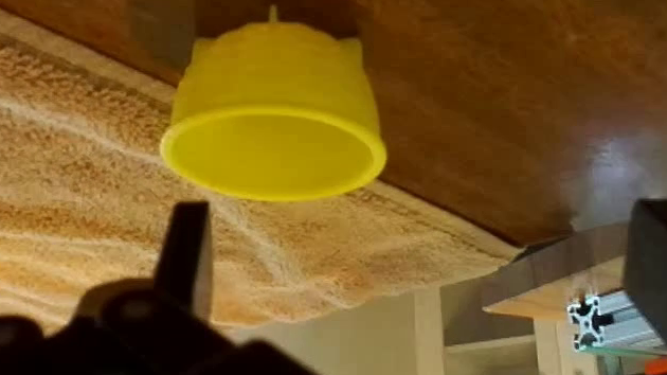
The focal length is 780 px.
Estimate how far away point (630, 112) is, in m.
0.256
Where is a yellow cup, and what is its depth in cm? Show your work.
Pixel: (274, 131)
Endpoints: (182, 79), (384, 146)
Size in pixels = √((384 - 182)² + (146 - 79)²) = 213 px
Physical size ≈ 5.6 cm
Depth = focal length × physical size / size in pixels = 780 × 5.6 / 213 = 20.5 cm
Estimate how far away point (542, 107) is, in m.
0.253
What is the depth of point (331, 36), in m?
0.216
